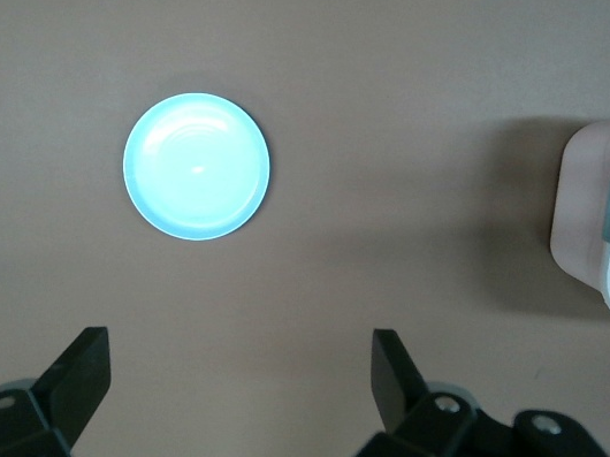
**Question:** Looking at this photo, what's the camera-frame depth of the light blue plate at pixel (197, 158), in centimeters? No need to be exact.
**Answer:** 58cm, roughly.

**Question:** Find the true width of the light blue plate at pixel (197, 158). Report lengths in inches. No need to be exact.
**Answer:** About 7in across.

